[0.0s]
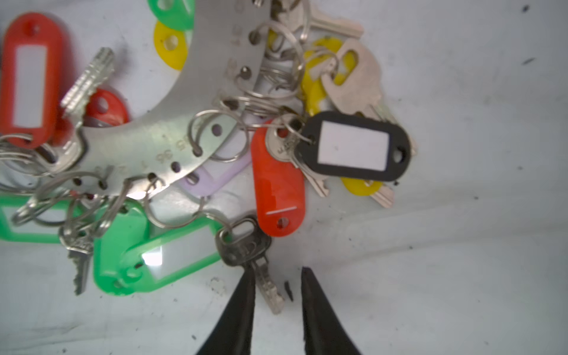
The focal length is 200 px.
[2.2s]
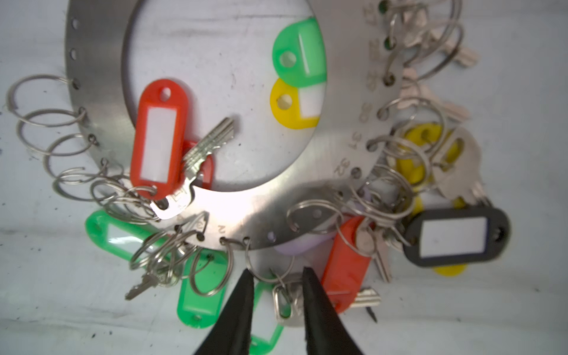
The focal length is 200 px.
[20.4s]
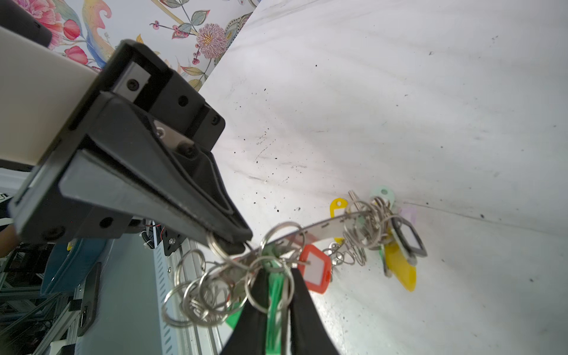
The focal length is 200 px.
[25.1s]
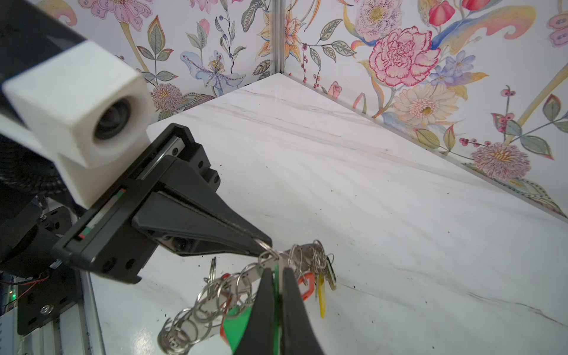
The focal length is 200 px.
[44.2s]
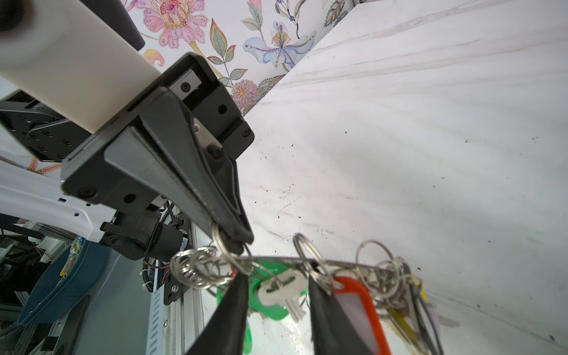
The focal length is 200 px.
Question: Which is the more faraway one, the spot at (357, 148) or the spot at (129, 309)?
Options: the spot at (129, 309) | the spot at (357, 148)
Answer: the spot at (129, 309)

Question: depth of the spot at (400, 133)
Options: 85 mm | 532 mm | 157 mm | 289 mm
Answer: 289 mm

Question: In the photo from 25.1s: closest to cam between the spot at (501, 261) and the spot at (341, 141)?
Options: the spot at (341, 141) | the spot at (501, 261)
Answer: the spot at (501, 261)

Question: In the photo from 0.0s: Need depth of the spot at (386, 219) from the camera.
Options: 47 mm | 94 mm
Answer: 94 mm

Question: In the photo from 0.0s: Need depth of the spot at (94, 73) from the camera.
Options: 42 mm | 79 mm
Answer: 79 mm

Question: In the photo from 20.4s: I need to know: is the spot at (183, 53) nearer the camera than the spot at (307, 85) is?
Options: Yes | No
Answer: No

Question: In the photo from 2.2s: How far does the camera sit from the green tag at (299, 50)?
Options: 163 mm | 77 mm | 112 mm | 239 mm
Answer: 77 mm

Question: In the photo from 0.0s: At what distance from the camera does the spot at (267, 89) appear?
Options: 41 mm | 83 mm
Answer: 83 mm

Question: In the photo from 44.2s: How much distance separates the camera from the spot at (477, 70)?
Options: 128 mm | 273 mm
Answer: 273 mm

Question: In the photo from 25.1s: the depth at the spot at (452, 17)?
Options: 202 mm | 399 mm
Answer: 399 mm

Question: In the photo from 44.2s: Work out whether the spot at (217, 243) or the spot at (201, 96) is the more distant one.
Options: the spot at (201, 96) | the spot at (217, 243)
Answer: the spot at (201, 96)

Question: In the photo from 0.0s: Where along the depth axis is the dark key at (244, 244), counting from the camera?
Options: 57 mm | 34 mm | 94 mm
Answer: 94 mm

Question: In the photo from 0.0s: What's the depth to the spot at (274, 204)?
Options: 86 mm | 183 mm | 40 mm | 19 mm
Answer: 86 mm

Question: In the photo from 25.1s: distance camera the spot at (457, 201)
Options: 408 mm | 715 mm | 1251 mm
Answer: 408 mm

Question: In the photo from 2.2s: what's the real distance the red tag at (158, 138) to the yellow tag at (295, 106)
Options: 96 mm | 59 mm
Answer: 59 mm

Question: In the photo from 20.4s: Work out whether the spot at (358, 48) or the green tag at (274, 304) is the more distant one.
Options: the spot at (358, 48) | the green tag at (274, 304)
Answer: the spot at (358, 48)

